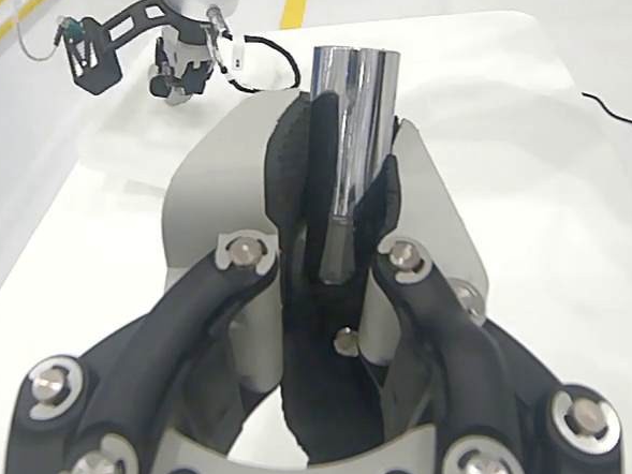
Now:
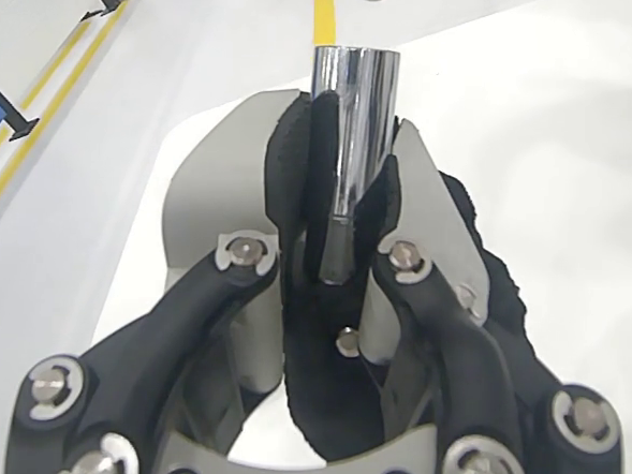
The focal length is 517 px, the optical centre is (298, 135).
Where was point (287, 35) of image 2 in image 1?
[257, 12]
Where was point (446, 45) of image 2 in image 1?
[396, 30]
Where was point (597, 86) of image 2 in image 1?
[496, 80]
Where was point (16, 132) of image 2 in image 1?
out of view
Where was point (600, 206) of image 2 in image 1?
[473, 154]
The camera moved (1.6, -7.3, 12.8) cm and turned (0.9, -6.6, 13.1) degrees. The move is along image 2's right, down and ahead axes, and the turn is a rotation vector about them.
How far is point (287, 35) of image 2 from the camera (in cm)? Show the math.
Same point in image 1: (257, 12)
Lens distortion: small
Corrected for the turn = (257, 12) rotated by (-0.9, 6.6, -13.1) degrees = (291, 27)
Disparity in y = 27 - 35 = -8 px, too small to triangulate
Depth ≈ 230.3 cm
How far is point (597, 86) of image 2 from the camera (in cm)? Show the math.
Same point in image 1: (496, 80)
Lens distortion: small
Corrected for the turn = (496, 80) rotated by (-0.9, 6.6, -13.1) degrees = (549, 33)
Disparity in y = 33 - 86 = -53 px
Pixels from centre = 33 - 135 = -102 px
Depth = (focal length × move down - pixels from centre × move ahead) / disparity = (517 × (-7.3) - (-102) × 12.8) / (-53) = (-3774.1 - (-1305.6)) / (-53) = -2468.5 / (-53) = 46.6 cm
